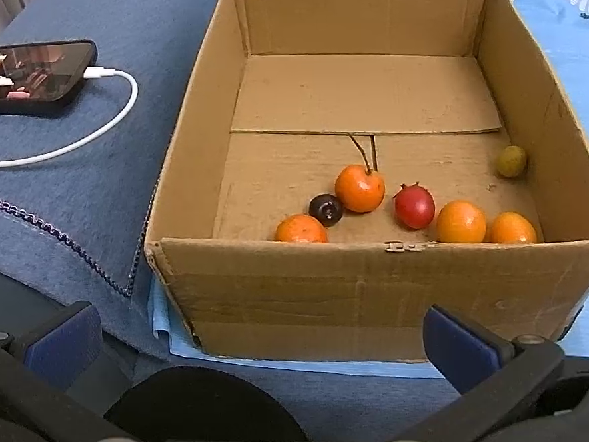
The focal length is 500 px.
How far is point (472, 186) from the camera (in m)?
0.397
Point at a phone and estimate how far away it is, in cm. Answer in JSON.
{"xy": [4, 79], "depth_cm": 33.0}
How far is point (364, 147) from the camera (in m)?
0.447
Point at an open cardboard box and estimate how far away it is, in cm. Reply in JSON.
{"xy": [371, 295], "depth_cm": 27.7}
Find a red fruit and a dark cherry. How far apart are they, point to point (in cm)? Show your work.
Red fruit: at (414, 207), depth ≈ 36.3 cm
Dark cherry: at (324, 209), depth ≈ 37.6 cm
Difference in the image plane ≈ 6.8 cm
Depth difference = 37.6 - 36.3 = 1.3 cm
Distance = √(difference in the image plane² + depth difference²) = √(6.8² + 1.3²) = 6.9 cm
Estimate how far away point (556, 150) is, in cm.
32.8
